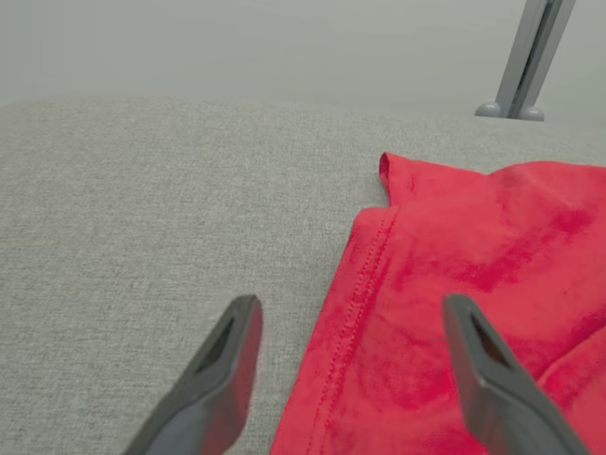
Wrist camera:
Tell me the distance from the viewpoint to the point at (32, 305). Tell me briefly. Maybe 0.216 m.
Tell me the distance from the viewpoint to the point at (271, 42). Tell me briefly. Maybe 0.661 m.
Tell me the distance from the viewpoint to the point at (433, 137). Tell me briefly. Maybe 0.349 m.
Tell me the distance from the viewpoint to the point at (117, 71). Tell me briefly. Maybe 0.713 m.
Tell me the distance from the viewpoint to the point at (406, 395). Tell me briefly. Maybe 0.161 m.
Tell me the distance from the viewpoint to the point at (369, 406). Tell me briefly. Maybe 0.160 m.
